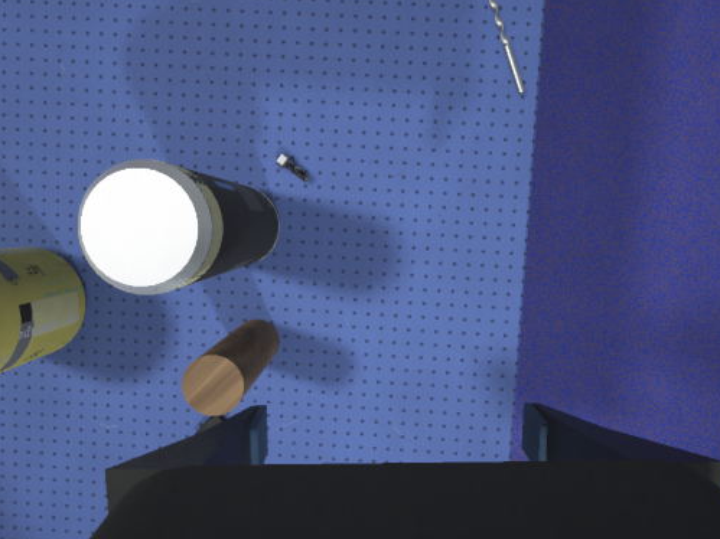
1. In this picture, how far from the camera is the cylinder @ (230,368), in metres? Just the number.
0.23
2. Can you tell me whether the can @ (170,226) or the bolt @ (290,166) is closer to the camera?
can
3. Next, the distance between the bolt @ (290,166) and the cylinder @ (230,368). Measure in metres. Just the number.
0.14
